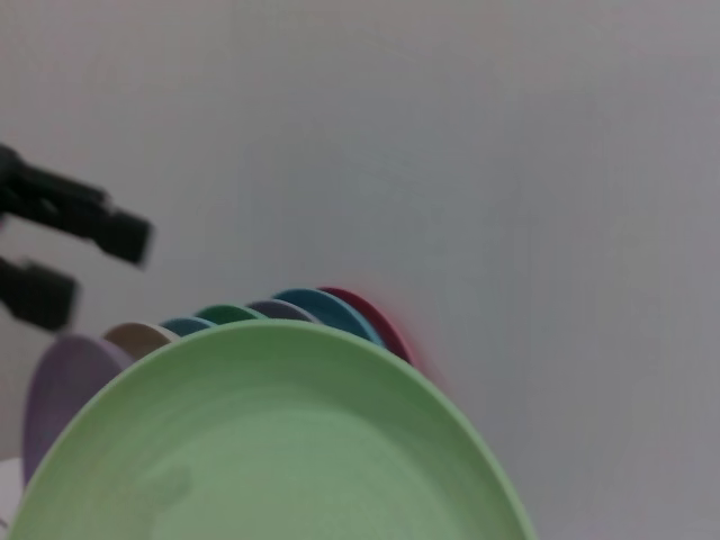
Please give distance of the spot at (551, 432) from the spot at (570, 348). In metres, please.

0.06

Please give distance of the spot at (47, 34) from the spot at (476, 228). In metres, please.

0.41

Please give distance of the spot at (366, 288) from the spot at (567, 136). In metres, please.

0.17

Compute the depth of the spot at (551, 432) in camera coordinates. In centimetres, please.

42

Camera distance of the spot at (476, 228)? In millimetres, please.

435

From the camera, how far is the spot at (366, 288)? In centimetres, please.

48

